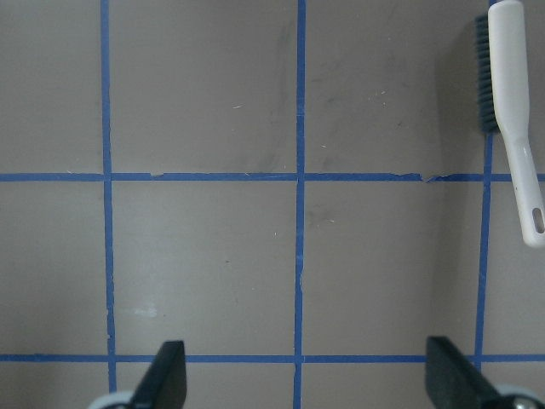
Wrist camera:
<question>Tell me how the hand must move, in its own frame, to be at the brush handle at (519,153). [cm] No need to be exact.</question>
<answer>right by 26 cm, up by 9 cm and forward by 29 cm</answer>
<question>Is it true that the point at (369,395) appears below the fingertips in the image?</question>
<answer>yes</answer>
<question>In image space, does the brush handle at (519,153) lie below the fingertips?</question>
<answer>no</answer>
